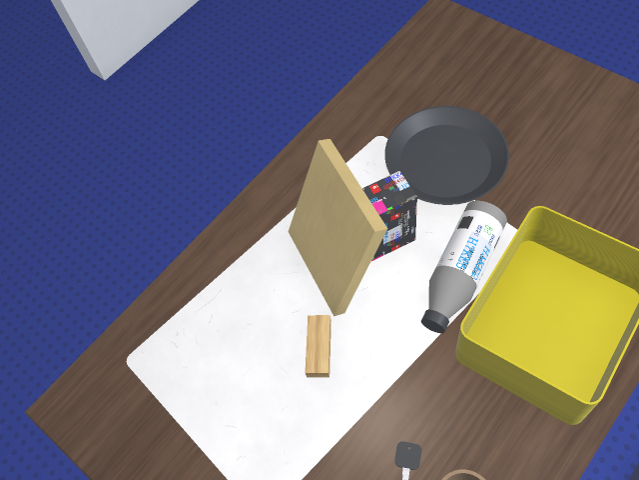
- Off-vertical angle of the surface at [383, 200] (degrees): 90
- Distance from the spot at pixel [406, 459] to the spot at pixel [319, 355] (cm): 15.1
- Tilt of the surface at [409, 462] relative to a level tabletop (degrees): 0
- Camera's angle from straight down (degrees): 30
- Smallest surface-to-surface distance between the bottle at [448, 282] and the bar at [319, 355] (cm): 10.9
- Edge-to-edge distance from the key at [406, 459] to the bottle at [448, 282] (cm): 12.9
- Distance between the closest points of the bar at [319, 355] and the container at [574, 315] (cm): 14.8
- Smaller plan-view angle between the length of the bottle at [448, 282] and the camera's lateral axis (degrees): 62
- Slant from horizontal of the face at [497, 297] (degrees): 1
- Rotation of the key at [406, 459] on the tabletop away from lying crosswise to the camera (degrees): 78
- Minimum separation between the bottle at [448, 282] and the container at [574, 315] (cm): 1.1
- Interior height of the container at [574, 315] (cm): 7.8
